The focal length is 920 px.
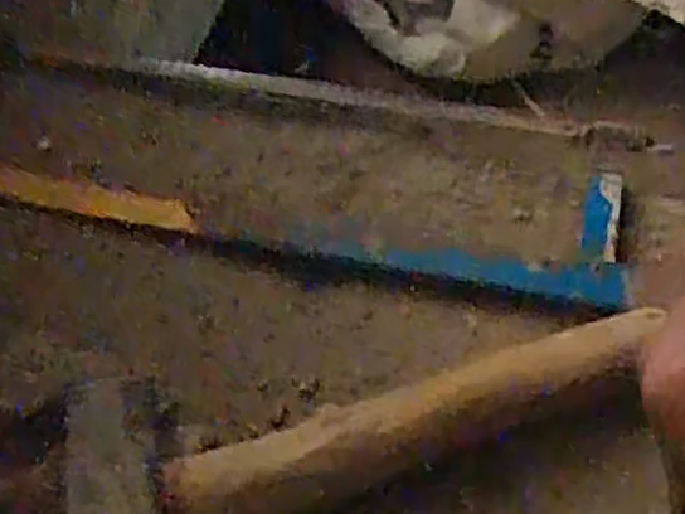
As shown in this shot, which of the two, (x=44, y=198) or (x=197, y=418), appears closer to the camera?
(x=197, y=418)

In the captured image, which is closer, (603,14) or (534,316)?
(534,316)

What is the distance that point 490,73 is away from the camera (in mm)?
727

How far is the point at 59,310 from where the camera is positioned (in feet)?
1.423

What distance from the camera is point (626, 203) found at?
451 mm

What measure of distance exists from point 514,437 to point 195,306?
0.523ft

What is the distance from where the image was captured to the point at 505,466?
1.241ft

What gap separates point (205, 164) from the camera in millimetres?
477

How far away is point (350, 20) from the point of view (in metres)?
0.782

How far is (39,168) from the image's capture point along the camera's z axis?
1.564ft

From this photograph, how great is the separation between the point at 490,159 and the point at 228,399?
180mm

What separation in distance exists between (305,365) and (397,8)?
0.428 metres

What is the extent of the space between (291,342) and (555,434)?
128 millimetres

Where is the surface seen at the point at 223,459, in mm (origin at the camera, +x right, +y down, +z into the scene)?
(-48, 82, 376)

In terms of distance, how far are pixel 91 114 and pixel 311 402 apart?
0.197m

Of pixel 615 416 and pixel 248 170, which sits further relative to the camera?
pixel 248 170

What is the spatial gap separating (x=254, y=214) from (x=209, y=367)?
8.3cm

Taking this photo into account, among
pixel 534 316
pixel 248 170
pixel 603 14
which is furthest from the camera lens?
pixel 603 14

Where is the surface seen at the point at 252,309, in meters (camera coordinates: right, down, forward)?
(-0.042, 0.025, 0.438)

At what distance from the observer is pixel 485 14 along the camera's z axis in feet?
2.251

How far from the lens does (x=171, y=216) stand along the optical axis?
455 mm

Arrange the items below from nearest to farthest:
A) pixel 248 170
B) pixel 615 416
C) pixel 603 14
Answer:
pixel 615 416, pixel 248 170, pixel 603 14

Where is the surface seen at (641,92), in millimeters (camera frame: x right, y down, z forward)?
(233, -128, 716)
